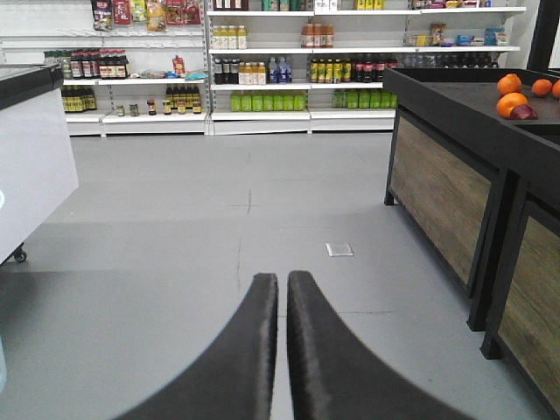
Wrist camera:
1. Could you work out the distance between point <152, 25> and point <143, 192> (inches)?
75.8 inches
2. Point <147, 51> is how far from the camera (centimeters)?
Roughly 399.1 centimeters.
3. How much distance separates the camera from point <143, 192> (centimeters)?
Maybe 268.1 centimeters.
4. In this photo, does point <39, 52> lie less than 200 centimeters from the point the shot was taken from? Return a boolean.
False
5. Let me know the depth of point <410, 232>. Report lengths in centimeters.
About 217.0 centimeters.
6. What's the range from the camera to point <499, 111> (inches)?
It's 58.4 inches away.
